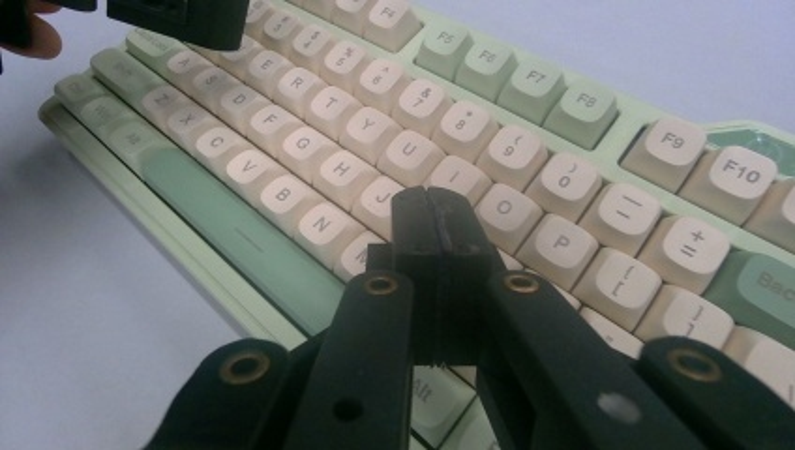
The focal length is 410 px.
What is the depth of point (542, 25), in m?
0.206
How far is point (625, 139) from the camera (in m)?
0.133
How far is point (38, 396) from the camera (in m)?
0.141
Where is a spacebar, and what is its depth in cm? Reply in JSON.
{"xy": [302, 287], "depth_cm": 12.2}
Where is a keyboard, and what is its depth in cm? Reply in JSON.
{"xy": [255, 145], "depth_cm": 15.4}
